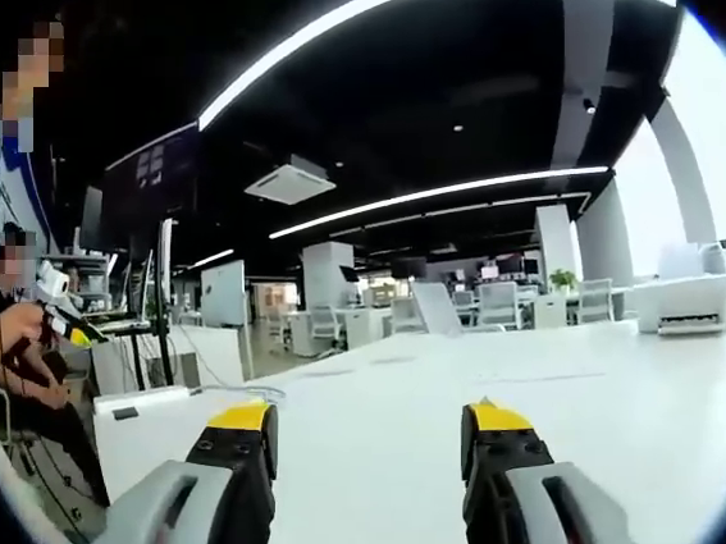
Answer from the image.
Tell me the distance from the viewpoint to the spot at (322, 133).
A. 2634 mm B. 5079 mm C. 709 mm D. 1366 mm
A. 2634 mm
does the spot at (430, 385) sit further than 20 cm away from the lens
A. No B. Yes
B. Yes
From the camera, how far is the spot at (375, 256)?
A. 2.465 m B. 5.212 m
B. 5.212 m
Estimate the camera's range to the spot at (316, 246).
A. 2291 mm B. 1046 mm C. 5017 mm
C. 5017 mm
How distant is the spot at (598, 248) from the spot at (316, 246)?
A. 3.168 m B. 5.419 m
B. 5.419 m
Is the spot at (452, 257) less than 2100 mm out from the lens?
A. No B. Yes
A. No
